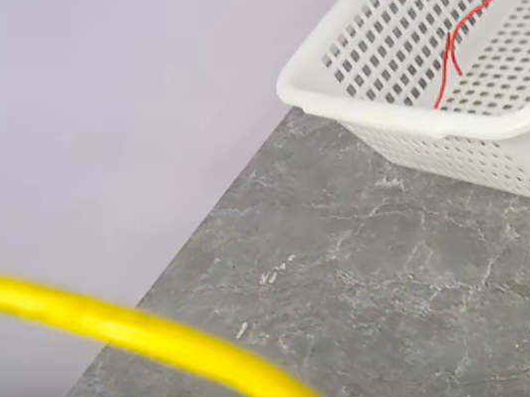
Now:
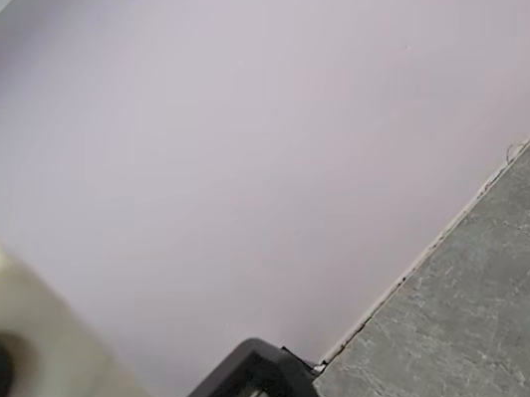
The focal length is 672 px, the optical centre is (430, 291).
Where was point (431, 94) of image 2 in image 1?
[94, 177]
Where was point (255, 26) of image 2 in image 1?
out of view
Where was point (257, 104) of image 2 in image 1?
out of view
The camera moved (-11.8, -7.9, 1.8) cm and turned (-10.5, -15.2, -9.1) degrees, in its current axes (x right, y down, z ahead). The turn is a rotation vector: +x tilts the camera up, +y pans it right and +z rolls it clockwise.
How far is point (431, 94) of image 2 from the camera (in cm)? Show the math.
Same point in image 1: (94, 177)
Lens distortion: small, but non-square pixels can throw off triangulation
Estimated depth ≈ 64.4 cm
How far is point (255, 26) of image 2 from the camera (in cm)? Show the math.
Same point in image 1: out of view, so can't triangulate
Estimated depth ≈ 54.5 cm
